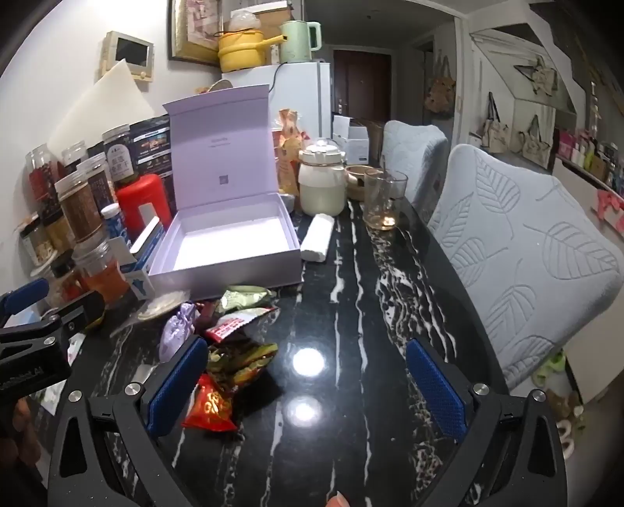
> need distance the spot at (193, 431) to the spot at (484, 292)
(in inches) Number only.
18.0
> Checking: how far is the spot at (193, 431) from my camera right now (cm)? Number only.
17.7
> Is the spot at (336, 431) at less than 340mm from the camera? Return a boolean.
True
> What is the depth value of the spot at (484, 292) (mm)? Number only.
328
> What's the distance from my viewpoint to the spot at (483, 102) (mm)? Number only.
1180
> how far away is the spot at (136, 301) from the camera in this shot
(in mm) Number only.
318
